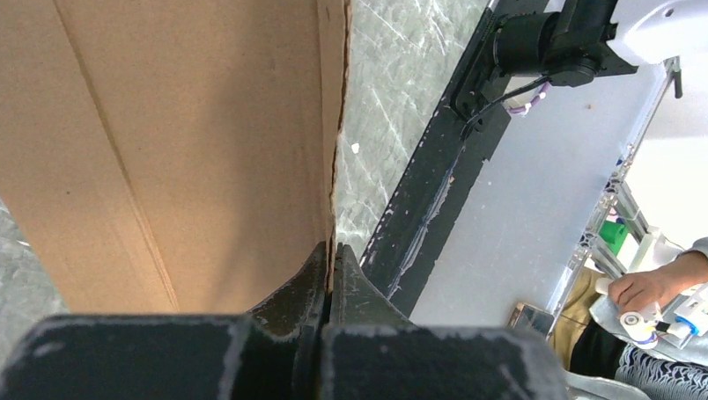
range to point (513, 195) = 55.7 cm
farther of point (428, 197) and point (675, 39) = point (428, 197)
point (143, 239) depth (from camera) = 26.5 cm
